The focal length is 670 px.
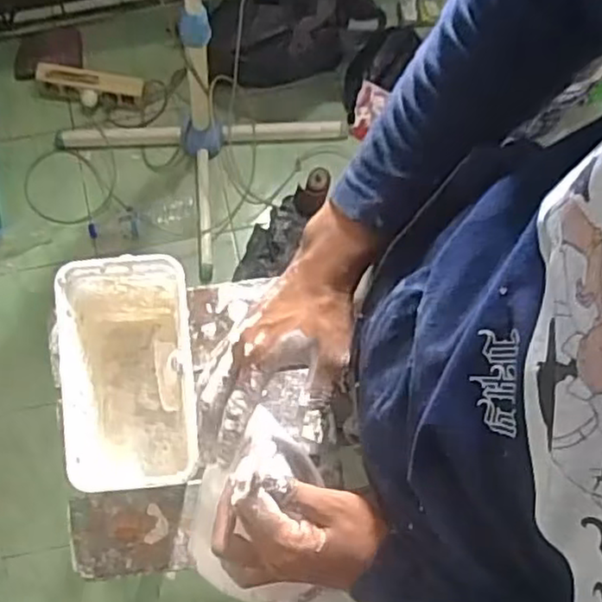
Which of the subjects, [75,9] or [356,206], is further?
[75,9]

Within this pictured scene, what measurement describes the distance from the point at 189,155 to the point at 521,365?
1.296 metres

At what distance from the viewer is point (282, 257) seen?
142.7 centimetres

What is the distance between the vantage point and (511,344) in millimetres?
347

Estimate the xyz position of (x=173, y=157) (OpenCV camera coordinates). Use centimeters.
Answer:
(-28.9, -30.1, 153.7)

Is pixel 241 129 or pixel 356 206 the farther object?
pixel 241 129

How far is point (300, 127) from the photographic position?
158.2cm

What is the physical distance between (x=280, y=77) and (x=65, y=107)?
0.466 m

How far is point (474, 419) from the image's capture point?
0.356 m

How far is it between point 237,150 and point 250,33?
23.4cm

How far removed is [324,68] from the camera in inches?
62.08

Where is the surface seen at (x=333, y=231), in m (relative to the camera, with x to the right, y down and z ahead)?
(0.020, -0.044, 0.486)

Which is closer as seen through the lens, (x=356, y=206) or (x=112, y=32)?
(x=356, y=206)

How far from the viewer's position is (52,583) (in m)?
1.242

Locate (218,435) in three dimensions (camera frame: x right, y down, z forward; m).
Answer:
(-0.062, 0.100, 0.480)

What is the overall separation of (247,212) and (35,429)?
2.132 ft

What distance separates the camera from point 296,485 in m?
0.430

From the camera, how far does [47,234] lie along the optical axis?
144.1 cm

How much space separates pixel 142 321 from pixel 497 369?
445 millimetres

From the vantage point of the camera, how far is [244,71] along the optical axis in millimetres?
1496

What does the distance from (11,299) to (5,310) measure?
0.027 meters
